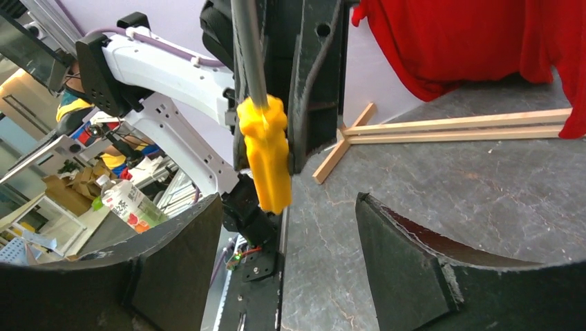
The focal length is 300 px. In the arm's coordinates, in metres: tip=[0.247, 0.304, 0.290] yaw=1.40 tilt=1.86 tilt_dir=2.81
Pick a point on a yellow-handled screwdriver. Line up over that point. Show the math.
Yellow-handled screwdriver: at (261, 110)
Spot straight below the gripper: below the image
Gap right in the image ≈ 0.020 m
Gap up in the image ≈ -0.023 m, after correcting for the viewing angle (in raw pixels, the point is above the landing spot)
Image right, in the arm's axes = (cos(yaw), sin(yaw)) = (cos(1.40), sin(1.40)) = (0.170, 0.985)
Image up, in the arm's axes = (-sin(yaw), cos(yaw)) = (-0.985, 0.170)
Move = gap right · image right + gap up · image up = 0.020 · (0.170, 0.985) + (-0.023) · (-0.985, 0.170) = (0.026, 0.016) m
Target = tip + move = (0.247, 0.304) + (0.026, 0.016) = (0.273, 0.320) m
Distance to move = √(0.026² + 0.016²) = 0.031 m
Already lined up (within 0.02 m)? 0.031 ≥ 0.02, so no
